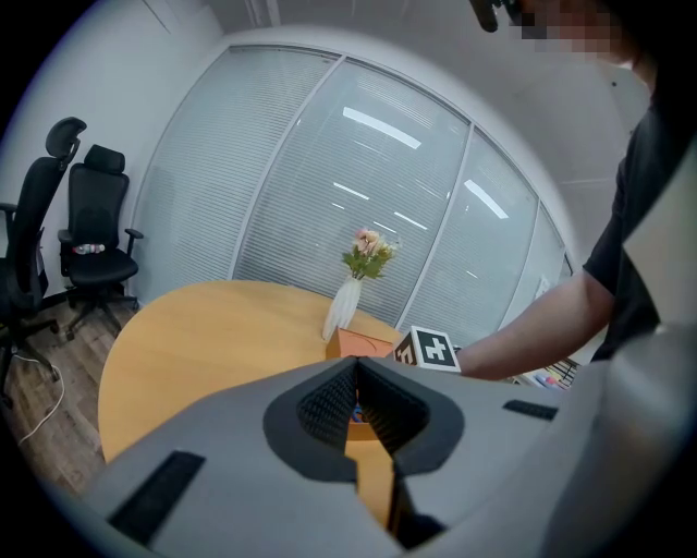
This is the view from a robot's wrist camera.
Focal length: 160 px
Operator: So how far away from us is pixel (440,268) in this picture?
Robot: Looks like 1020 mm.
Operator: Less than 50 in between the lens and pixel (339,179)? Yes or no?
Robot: Yes
